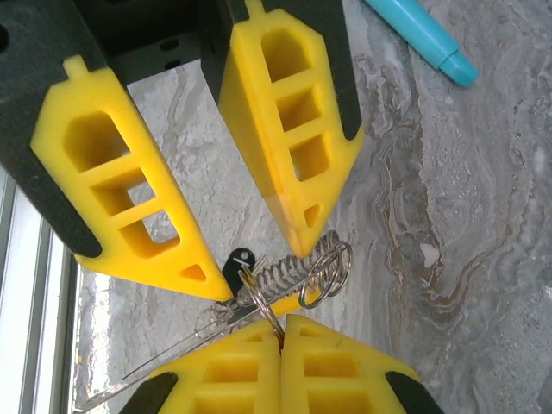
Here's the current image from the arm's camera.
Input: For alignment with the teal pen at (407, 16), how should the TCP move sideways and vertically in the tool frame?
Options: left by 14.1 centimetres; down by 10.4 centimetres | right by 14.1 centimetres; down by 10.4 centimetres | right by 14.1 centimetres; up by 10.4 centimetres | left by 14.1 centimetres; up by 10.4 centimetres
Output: right by 14.1 centimetres; up by 10.4 centimetres
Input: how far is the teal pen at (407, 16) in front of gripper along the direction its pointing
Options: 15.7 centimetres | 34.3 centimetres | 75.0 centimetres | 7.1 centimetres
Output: 34.3 centimetres
